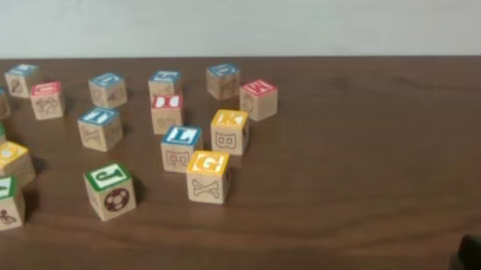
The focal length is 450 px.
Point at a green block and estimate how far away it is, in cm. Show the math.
Pixel: (114, 173)
Edges: (89, 183), (126, 170)
Size in pixels = sqrt((126 - 89)**2 + (183 - 170)**2) = 39 px
Real size ~ 2.9 cm
Depth = focal length * real size / size in pixels = 450 * 2.9 / 39 = 33.5 cm
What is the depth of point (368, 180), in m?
0.38
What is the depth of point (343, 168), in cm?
39.5
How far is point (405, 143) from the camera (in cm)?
42.2
